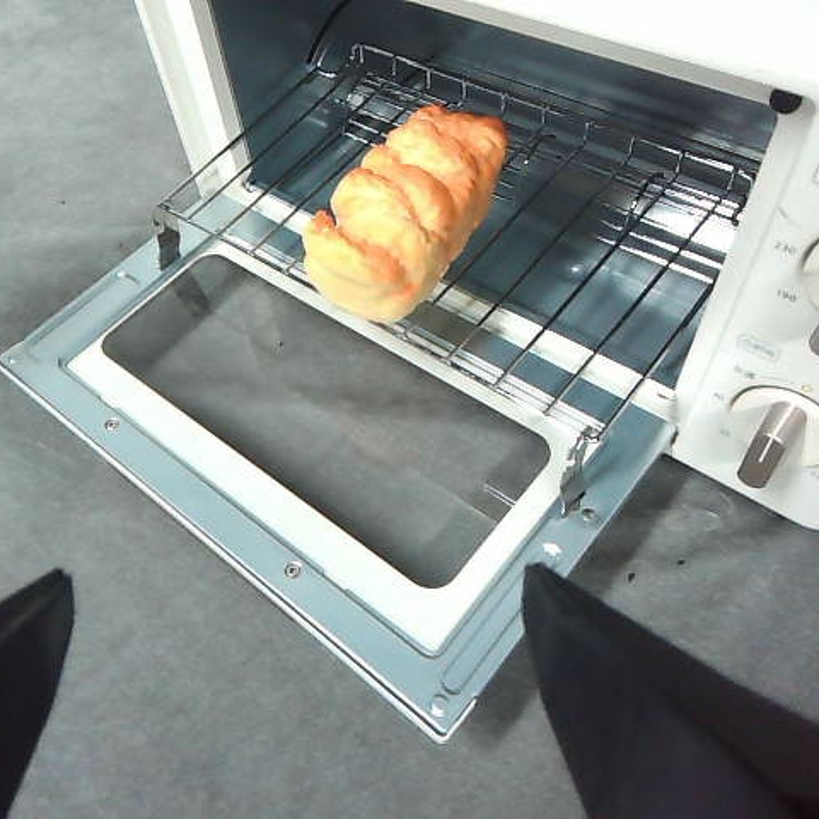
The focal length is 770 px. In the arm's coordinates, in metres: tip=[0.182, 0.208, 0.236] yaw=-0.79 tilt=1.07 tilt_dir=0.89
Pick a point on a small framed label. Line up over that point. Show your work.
Small framed label: pixel (760, 347)
Going straight down, the gripper lands: below the image
Offset right in the image ≈ 0.137 m
Offset up in the image ≈ 0.126 m
Image right, in the arm's axes = (cos(yaw), sin(yaw)) = (cos(-0.79), sin(-0.79)) = (0.704, -0.710)
Image up, in the arm's axes = (-sin(yaw), cos(yaw)) = (0.710, 0.704)
Move = offset right × image right + offset up × image up = 0.137 × (0.704, -0.710) + 0.126 × (0.710, 0.704) = (0.186, -0.009) m
Goal = tip + move = (0.182, 0.208) + (0.186, -0.009) = (0.368, 0.199) m
Distance to move = √(0.186² + (-0.009)²) = 0.186 m
Lined up before the move (within 0.02 m)? 0.186 ≥ 0.02, so no
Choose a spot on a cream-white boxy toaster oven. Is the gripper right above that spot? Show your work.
Cream-white boxy toaster oven: pixel (761, 224)
Going straight down, the gripper lands: below the image
Offset right in the image ≈ 0.129 m
Offset up in the image ≈ 0.133 m
Image right, in the arm's axes = (cos(yaw), sin(yaw)) = (cos(-0.79), sin(-0.79)) = (0.704, -0.710)
Image up, in the arm's axes = (-sin(yaw), cos(yaw)) = (0.710, 0.704)
Move = offset right × image right + offset up × image up = 0.129 × (0.704, -0.710) + 0.133 × (0.710, 0.704) = (0.185, 0.002) m
Goal = tip + move = (0.182, 0.208) + (0.185, 0.002) = (0.367, 0.210) m
Distance to move = √(0.185² + 0.002²) = 0.185 m
Lined up (within 0.02 m)? 0.185 ≥ 0.02, so no
